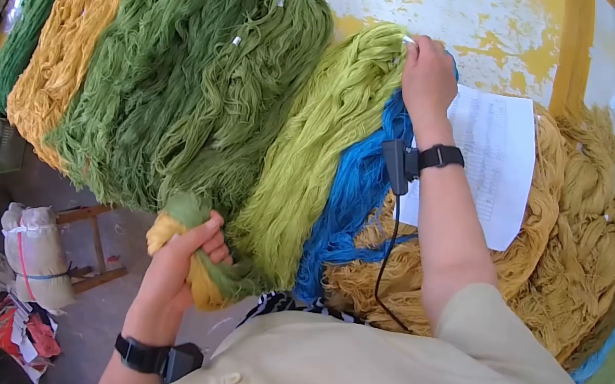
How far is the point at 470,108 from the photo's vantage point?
50.4 centimetres

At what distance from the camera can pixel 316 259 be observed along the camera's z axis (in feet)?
1.79

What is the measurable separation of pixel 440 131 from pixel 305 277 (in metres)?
0.34

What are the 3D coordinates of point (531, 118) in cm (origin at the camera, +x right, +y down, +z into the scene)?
(39.9, -12.3, 45.4)

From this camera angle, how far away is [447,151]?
36.6 centimetres

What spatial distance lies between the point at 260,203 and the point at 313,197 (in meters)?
0.09

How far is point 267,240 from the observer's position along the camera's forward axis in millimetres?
531

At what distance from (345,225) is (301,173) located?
4.60 inches

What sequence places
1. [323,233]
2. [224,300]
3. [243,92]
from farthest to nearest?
[323,233] → [243,92] → [224,300]

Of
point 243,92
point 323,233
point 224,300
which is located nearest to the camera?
point 224,300

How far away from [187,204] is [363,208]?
30.1 cm

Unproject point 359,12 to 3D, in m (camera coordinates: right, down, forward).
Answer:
(0.115, -0.363, 0.577)

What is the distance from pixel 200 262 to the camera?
0.34 meters

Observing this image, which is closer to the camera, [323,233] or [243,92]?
[243,92]

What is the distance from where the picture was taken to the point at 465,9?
572 mm

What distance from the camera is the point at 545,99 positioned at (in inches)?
22.69

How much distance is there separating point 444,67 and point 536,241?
1.170 ft

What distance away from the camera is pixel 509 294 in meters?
0.49

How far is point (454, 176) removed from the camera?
1.158 ft

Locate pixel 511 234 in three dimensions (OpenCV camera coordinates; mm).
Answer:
(314, 66, 417)

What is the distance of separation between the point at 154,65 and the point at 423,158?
0.45 meters

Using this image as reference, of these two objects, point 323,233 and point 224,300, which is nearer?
point 224,300
